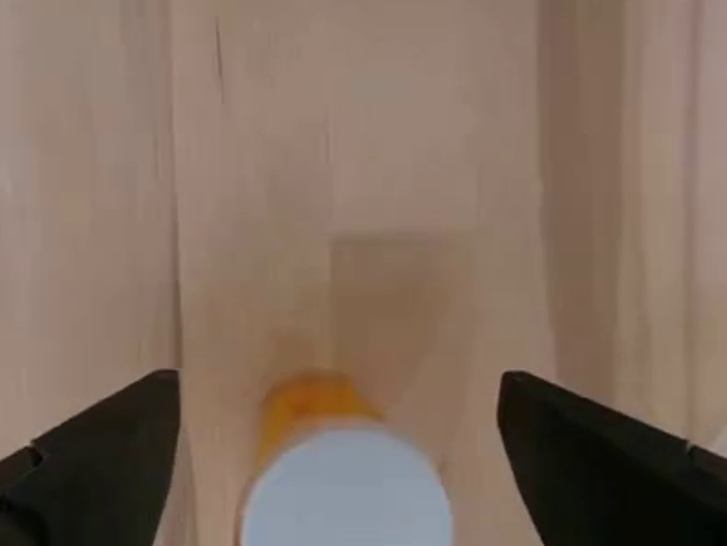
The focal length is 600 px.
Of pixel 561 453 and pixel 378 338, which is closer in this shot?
pixel 561 453

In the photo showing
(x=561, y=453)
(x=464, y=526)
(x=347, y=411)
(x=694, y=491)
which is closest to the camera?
(x=694, y=491)

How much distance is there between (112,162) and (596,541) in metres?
0.153

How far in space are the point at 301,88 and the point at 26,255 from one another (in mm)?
96

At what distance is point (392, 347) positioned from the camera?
0.188 meters

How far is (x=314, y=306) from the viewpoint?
183mm

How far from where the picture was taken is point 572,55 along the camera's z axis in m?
0.192

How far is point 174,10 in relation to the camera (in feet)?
0.561

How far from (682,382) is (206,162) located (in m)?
0.168

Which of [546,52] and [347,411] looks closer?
[347,411]

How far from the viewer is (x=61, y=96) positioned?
6.56 inches

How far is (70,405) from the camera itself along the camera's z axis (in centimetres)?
17.1

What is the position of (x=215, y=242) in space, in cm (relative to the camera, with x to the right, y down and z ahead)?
(-4.5, -0.9, 17.7)

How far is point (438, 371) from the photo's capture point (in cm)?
19.1

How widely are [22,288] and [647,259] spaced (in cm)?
19.4

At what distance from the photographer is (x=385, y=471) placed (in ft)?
0.403

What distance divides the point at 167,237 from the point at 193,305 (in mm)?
22

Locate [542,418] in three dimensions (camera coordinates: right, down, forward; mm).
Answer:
(27, 22, 94)

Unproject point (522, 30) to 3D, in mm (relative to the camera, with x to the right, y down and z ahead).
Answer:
(48, -74, 189)

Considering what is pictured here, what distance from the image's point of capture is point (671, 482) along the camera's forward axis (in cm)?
7.0

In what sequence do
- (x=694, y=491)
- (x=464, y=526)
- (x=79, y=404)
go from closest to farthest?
(x=694, y=491) → (x=79, y=404) → (x=464, y=526)

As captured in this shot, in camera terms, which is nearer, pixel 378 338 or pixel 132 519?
pixel 132 519
